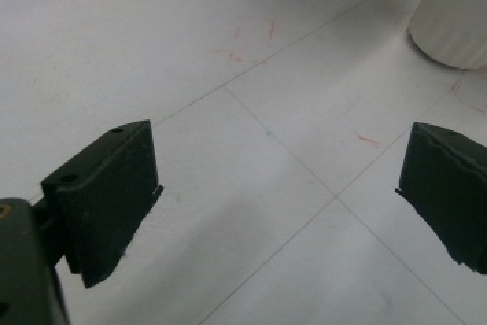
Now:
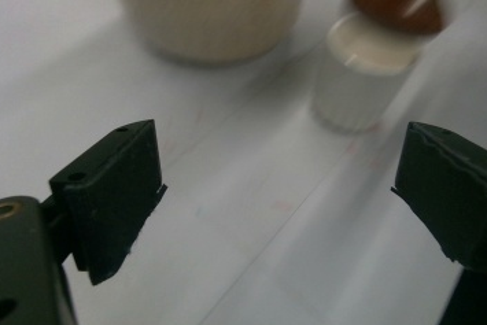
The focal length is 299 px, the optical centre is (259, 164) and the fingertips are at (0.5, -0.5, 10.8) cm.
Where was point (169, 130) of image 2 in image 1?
[235, 42]
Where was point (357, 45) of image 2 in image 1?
out of view
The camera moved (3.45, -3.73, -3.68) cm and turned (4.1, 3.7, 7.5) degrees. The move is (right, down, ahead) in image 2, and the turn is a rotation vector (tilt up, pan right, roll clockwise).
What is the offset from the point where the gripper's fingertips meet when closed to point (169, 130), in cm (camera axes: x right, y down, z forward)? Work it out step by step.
Same point in image 1: (235, 42)
Lens distortion: small
Corrected for the turn = (235, 42) rotated by (-4.1, -3.7, -7.5) degrees = (202, 71)
Shift in y = 71 - 130 = -59 px
Pixels from centre = 71 - 164 = -93 px
Depth = (focal length × move down - pixels from centre × move ahead) / shift = (299 × (-3.73) - (-93) × (-3.68)) / (-59) = (-1115.27 - 342.24) / (-59) = -1457.51 / (-59) = 24.7 cm
Right of the camera = (x - centre x) × depth / focal length = (169 - 259) × 24.7 / 299 = -7.4 cm
Down from the camera = (y - centre y) × depth / focal length = (130 - 164) × 24.7 / 299 = -2.8 cm
From the fingertips = (right, down, depth) - fingertips = (-7.4, -2.8, 24.7) - (0.5, -0.5, 10.8) = (-7.9, -2.3, 13.9) cm
Is that point where the fingertips would close? no
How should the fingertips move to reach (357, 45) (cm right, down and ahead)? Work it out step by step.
Same point in image 1: out of view, so can't triangulate
Depth by eye ≈ 21.2 cm
Right of the camera = (x - centre x) × depth / focal length = (357 - 259) × 21.2 / 299 = 6.9 cm
Down from the camera = (y - centre y) × depth / focal length = (45 - 164) × 21.2 / 299 = -8.4 cm
From the fingertips = (right, down, depth) - fingertips = (6.9, -8.4, 21.2) - (0.5, -0.5, 10.8) = (6.4, -7.9, 10.4) cm
Is that point where the fingertips would close? no
